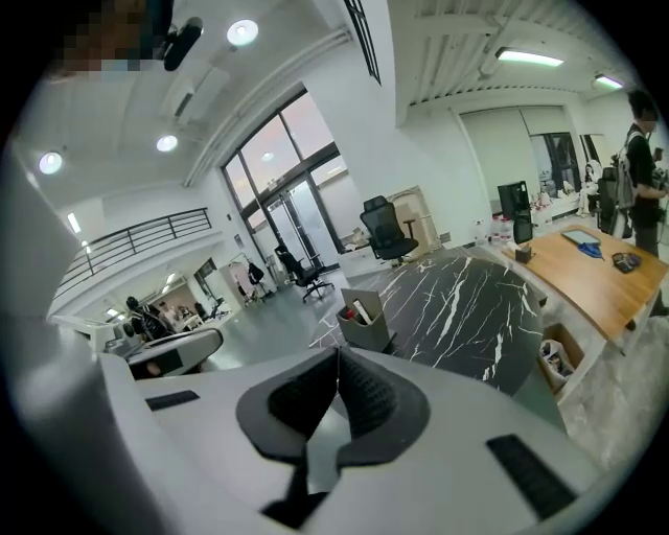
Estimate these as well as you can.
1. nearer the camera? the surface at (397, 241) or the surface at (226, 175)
The closer one is the surface at (397, 241).
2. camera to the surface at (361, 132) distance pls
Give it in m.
It's 2.47 m away.
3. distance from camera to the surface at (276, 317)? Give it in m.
The camera is 3.10 m from the surface at (276, 317).
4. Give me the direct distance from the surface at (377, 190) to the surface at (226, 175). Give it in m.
About 4.77 m apart.
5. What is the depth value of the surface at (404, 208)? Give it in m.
I'd estimate 2.75 m.
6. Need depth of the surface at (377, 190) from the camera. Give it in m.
2.86 m, roughly.
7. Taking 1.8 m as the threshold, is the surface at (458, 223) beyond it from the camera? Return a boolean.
true
